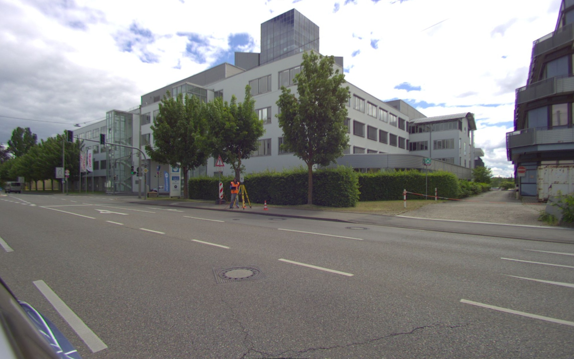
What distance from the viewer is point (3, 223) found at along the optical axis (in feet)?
37.4

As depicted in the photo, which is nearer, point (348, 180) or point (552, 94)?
point (348, 180)

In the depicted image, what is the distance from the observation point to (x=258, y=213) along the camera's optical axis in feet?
50.4

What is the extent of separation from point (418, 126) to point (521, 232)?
2602 inches

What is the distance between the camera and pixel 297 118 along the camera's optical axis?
15.3 m

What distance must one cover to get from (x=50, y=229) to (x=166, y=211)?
699cm

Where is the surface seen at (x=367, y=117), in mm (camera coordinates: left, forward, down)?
(-13259, 46358, -9285)

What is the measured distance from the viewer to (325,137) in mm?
15579

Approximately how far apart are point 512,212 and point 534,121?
15.9 metres

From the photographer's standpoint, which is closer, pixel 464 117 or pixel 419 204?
pixel 419 204

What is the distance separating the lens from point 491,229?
9696mm

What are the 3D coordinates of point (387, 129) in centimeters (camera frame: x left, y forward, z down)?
(-1858, 5285, -843)

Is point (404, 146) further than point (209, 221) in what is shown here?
Yes

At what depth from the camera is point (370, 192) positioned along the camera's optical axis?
24.1 meters

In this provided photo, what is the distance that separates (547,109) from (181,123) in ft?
96.3

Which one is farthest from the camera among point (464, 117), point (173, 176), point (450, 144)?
point (450, 144)

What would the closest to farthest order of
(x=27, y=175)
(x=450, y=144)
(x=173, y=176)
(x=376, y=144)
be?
(x=173, y=176)
(x=376, y=144)
(x=450, y=144)
(x=27, y=175)

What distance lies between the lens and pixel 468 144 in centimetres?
6696

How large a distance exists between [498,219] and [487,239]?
472cm

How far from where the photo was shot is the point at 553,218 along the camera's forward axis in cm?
1055

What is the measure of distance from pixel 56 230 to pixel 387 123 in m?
51.8

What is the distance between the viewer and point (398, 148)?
57261mm

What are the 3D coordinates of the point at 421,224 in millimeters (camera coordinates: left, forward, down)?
(-5114, 10936, 1650)
